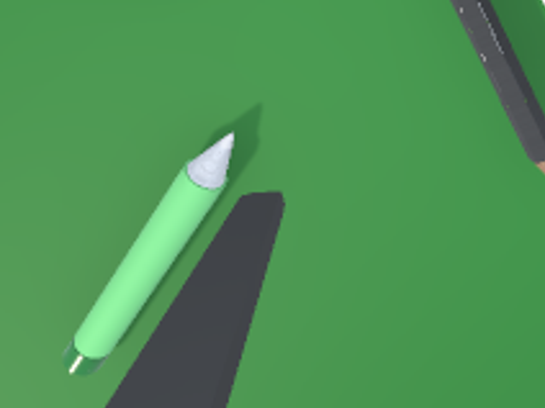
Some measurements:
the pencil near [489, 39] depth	18.8 cm
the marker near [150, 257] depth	27.0 cm
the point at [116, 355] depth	32.8 cm
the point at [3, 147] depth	28.5 cm
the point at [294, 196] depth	25.5 cm
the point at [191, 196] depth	24.9 cm
